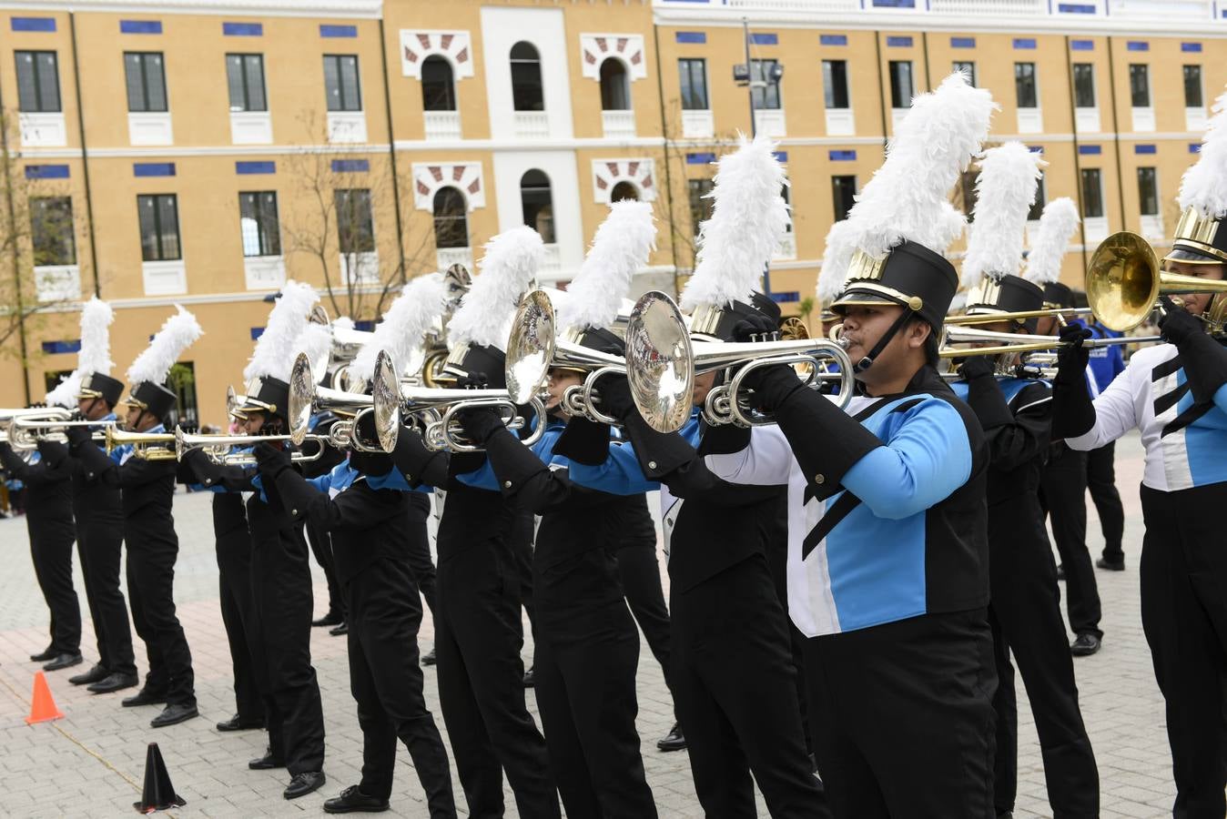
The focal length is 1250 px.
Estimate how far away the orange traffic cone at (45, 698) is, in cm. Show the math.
Opposite edges: (40, 671), (40, 723)
Real size: about 38.4 cm
Size in pixels = 723 - 671 = 52 px
Distance from the camera = focal length * real size / size in pixels = 1250 * 38.4 / 52 = 923.1 cm
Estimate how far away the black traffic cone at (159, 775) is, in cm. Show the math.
Opposite edges: (155, 742), (155, 812)
Real size: about 37.8 cm
Size in pixels = 812 - 742 = 70 px
Distance from the camera = focal length * real size / size in pixels = 1250 * 37.8 / 70 = 675.0 cm
